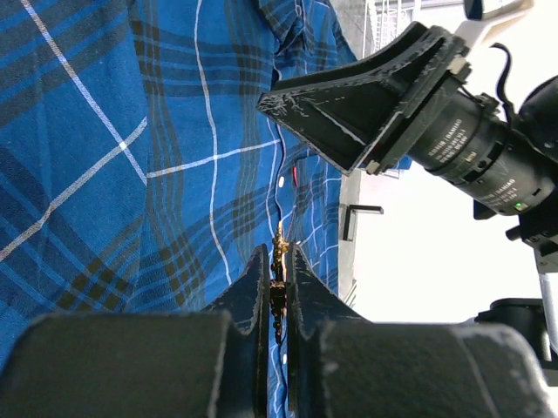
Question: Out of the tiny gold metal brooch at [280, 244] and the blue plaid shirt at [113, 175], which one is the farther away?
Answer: blue plaid shirt

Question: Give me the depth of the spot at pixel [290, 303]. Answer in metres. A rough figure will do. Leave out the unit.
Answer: 0.09

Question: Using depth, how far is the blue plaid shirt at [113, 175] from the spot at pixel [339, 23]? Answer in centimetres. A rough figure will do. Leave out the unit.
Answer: 51

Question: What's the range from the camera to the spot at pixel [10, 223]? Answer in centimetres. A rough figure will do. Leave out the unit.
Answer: 13

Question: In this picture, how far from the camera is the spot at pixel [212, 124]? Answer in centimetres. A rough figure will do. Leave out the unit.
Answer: 24

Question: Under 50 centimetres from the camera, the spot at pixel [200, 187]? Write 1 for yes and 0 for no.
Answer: 1

